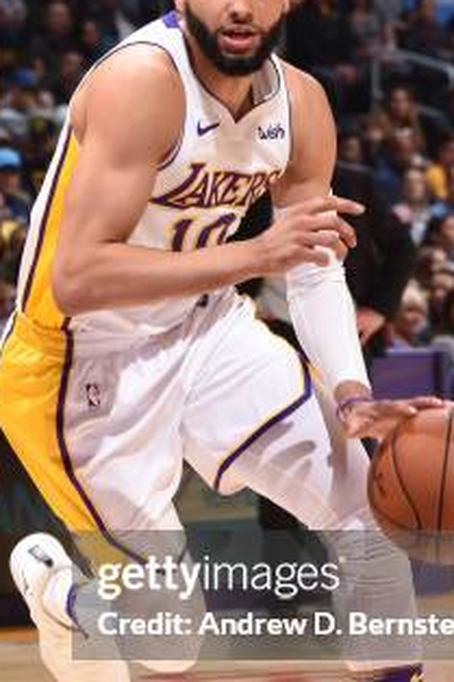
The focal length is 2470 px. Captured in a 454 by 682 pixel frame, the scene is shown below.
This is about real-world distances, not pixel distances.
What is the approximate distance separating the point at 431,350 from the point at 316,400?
6.04m

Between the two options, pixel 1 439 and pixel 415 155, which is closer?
pixel 1 439

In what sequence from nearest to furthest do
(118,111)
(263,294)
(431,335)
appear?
1. (118,111)
2. (263,294)
3. (431,335)

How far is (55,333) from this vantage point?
545cm

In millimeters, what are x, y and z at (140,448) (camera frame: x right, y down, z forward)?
(-192, 237, 5448)

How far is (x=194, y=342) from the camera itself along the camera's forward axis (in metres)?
5.41

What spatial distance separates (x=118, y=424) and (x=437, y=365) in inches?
230

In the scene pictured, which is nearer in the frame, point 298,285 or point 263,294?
point 298,285

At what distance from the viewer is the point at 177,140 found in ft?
16.9

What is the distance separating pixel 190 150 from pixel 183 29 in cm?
29

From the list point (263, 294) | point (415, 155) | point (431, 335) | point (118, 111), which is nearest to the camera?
point (118, 111)

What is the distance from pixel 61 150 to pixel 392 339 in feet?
20.8

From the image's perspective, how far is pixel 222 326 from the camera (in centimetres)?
540

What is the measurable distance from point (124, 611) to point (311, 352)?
85 centimetres

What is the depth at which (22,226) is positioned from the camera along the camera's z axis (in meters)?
12.6

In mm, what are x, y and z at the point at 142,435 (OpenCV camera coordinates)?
(-186, 208, 5432)

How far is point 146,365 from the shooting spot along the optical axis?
5.41m

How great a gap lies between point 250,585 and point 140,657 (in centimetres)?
435

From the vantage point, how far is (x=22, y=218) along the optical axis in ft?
43.4

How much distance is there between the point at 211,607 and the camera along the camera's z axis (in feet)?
32.4

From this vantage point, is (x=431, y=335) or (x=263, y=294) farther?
(x=431, y=335)

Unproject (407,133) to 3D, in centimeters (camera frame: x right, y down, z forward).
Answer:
(116, -134, 1601)

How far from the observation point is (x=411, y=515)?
17.5 ft
